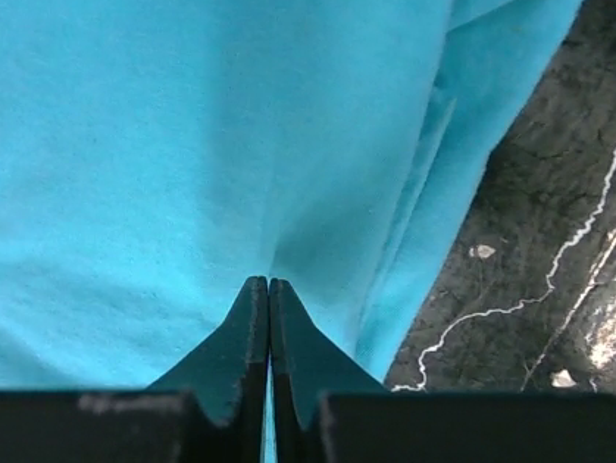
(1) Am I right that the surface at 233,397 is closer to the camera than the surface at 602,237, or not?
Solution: Yes.
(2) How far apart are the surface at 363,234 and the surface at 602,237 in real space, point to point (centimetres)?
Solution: Around 6.4 cm.
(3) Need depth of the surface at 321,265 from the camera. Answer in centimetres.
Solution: Around 15.1 cm.
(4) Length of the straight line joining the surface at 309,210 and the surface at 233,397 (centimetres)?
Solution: Around 7.5 cm.
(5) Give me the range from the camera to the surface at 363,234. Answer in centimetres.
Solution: Around 14.5 cm.
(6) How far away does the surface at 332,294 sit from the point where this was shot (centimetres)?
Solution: Around 15.4 cm.
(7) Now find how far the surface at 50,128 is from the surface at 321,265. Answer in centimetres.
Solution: Around 7.8 cm.
